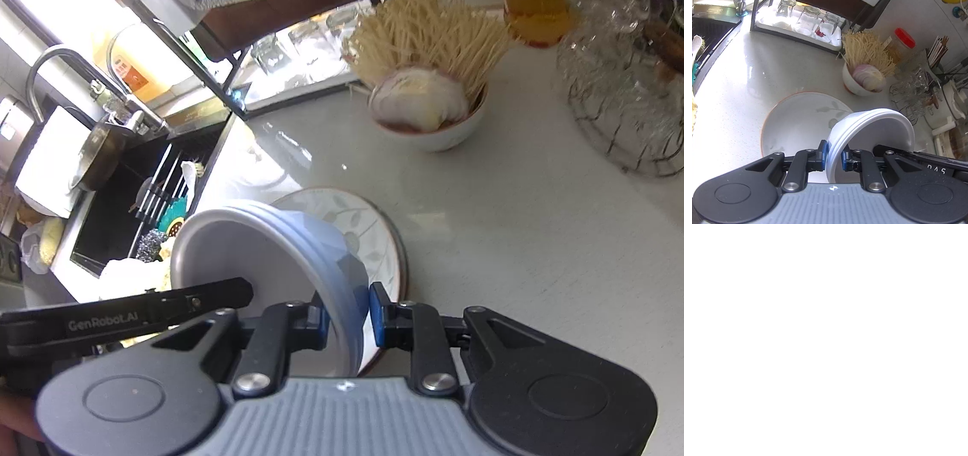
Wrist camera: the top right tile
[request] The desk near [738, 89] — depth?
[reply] 24.6cm from the camera.
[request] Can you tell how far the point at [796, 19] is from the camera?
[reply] It's about 37.2cm away.
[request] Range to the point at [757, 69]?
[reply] Approximately 28.2cm.
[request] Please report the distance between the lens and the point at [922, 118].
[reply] 52.8cm.
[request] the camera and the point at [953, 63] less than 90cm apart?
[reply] yes
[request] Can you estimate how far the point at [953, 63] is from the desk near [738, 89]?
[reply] It's about 86.7cm.
